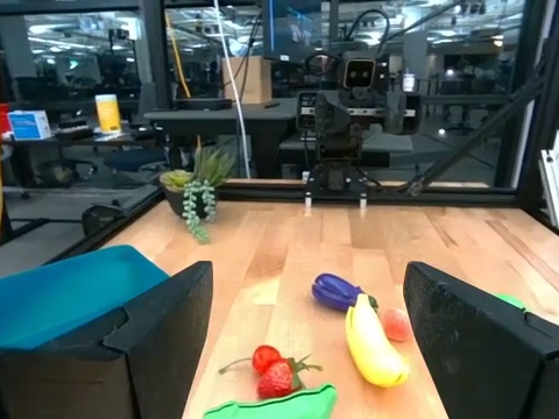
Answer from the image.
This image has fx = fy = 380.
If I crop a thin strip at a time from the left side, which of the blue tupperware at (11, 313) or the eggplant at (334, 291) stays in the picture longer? the eggplant
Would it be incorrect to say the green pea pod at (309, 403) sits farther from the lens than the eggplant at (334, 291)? yes
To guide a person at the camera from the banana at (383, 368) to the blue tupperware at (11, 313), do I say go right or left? left
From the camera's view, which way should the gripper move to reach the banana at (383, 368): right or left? right
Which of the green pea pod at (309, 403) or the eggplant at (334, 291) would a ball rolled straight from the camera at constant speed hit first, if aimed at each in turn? the green pea pod
